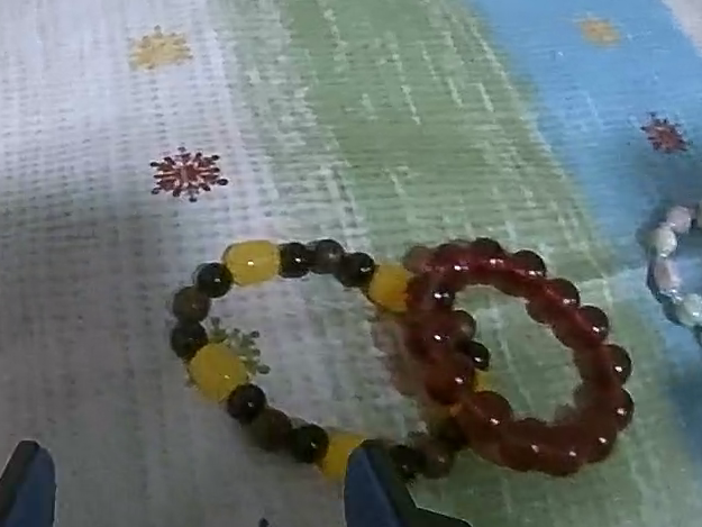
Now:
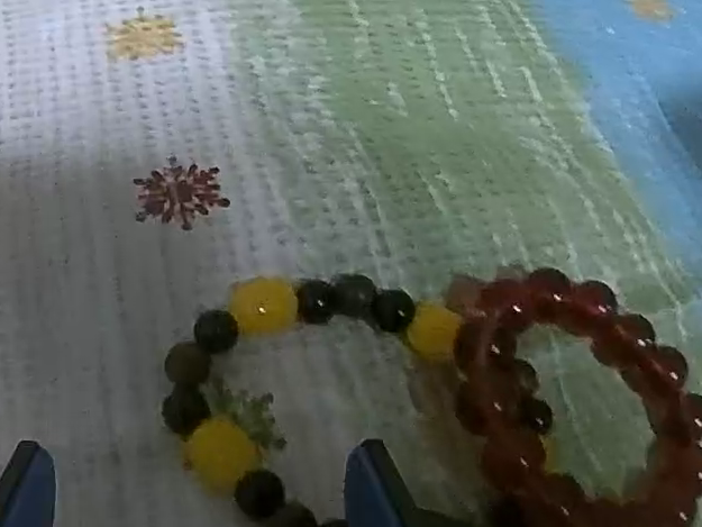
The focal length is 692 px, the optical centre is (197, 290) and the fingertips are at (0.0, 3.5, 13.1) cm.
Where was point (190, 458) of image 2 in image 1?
[191, 376]
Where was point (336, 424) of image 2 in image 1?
[309, 355]
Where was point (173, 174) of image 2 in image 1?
[182, 159]
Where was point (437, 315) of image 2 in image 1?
[394, 274]
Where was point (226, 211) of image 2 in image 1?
[224, 189]
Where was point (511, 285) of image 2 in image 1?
[455, 250]
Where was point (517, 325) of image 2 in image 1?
[458, 281]
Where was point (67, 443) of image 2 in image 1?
[89, 367]
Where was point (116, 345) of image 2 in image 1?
[131, 290]
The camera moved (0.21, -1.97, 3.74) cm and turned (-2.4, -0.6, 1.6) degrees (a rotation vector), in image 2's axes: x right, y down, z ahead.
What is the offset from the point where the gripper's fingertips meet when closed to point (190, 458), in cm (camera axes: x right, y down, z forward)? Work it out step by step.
Same point in image 1: (191, 376)
Lens distortion: small
Corrected for the turn = (191, 376) rotated by (2.4, 0.6, -1.6) degrees = (200, 347)
Parallax in y = 347 - 458 = -111 px
Pixels from centre = 347 - 290 = 57 px
Depth = (focal length * move down - pixels from centre * move ahead) / parallax = (692 * (-1.97) - 57 * 3.74) / (-111) = (-1363.24 - 213.18) / (-111) = -1576.42 / (-111) = 14.2 cm
Right of the camera = (x - centre x) * depth / focal length = (190 - 197) * 14.2 / 692 = -0.1 cm
Down from the camera = (y - centre y) * depth / focal length = (458 - 290) * 14.2 / 692 = 3.4 cm
Offset = (right, down, depth) - fingertips = (-0.1, 3.4, 14.2) - (0.0, 3.5, 13.1) = (-0.1, -0.1, 1.1) cm
Would closing now pinch that exact spot? maybe
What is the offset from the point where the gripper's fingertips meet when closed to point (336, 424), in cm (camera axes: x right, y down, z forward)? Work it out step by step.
Same point in image 1: (309, 355)
Lens distortion: small
Corrected for the turn = (309, 355) rotated by (2.4, 0.6, -1.6) degrees = (317, 323)
Parallax in y = 323 - 424 = -101 px
Pixels from centre = 323 - 290 = 33 px
Depth = (focal length * move down - pixels from centre * move ahead) / parallax = (692 * (-1.97) - 33 * 3.74) / (-101) = (-1363.24 - 123.42) / (-101) = -1486.66 / (-101) = 14.7 cm
Right of the camera = (x - centre x) * depth / focal length = (336 - 197) * 14.7 / 692 = 3.0 cm
Down from the camera = (y - centre y) * depth / focal length = (424 - 290) * 14.7 / 692 = 2.8 cm
Offset = (right, down, depth) - fingertips = (3.0, 2.8, 14.7) - (0.0, 3.5, 13.1) = (3.0, -0.7, 1.6) cm
Would closing now pinch that exact spot? no
